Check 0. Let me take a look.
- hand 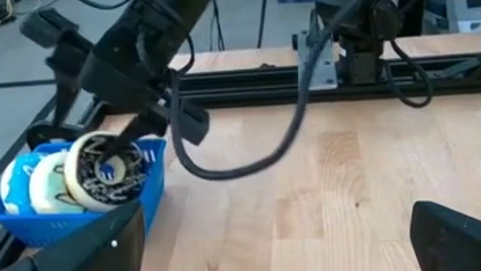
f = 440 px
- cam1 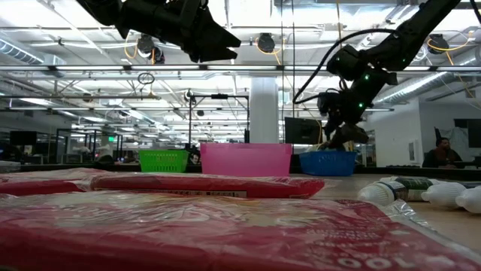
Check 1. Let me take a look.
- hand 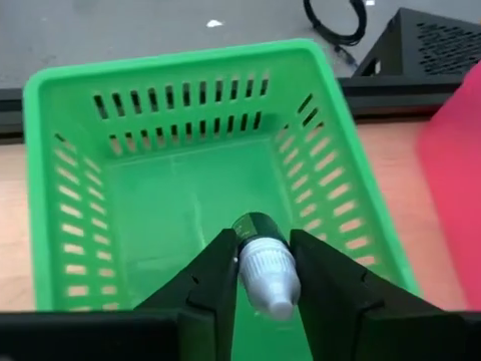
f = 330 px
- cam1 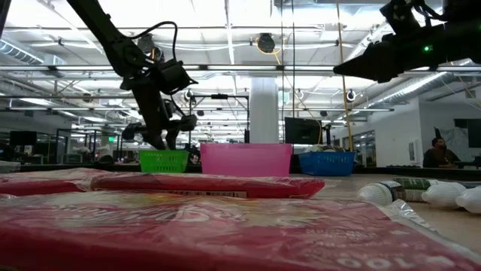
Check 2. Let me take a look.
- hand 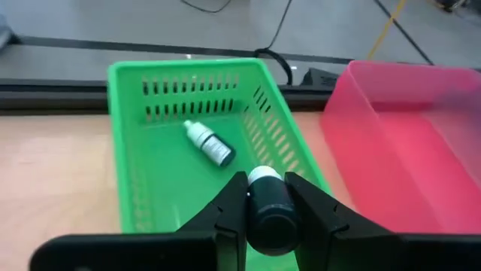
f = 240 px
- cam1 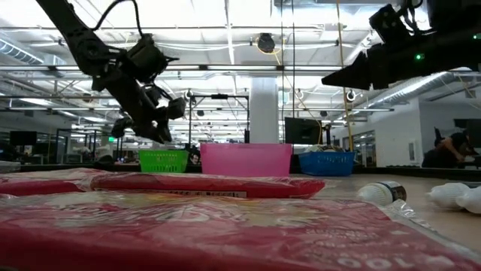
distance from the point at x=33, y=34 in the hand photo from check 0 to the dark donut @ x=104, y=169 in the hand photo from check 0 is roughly 14 centimeters
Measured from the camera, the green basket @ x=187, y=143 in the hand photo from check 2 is 20 centimeters away.
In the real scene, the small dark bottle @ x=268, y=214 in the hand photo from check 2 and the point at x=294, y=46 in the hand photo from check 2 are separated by 196 centimeters, point to point.
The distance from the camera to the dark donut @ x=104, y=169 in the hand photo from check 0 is 43 centimeters.
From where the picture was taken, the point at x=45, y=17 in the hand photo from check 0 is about 36 centimeters away.
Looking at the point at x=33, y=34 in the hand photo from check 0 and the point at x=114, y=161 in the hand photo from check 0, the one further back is the point at x=114, y=161 in the hand photo from check 0.
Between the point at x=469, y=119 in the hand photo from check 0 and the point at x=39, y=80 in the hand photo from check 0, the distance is 275 centimeters.
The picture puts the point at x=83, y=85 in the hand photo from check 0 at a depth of 35 centimeters.
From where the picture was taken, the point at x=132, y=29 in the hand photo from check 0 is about 36 centimeters away.
